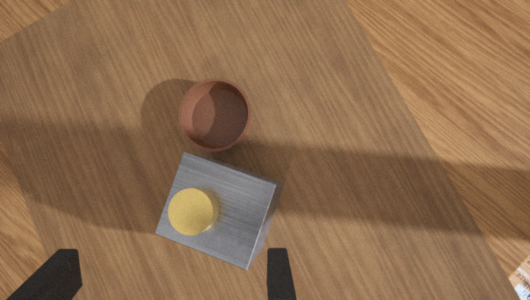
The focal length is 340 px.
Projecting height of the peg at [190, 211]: 13 millimetres
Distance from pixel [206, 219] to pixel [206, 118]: 114 millimetres
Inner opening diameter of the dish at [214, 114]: 58 millimetres
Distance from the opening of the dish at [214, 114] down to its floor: 16 millimetres
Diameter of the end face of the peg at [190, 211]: 30 millimetres
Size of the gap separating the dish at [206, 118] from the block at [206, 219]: 5 millimetres
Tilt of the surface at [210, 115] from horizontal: 0 degrees
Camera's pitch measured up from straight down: 9 degrees
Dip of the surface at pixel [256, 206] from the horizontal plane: 0 degrees
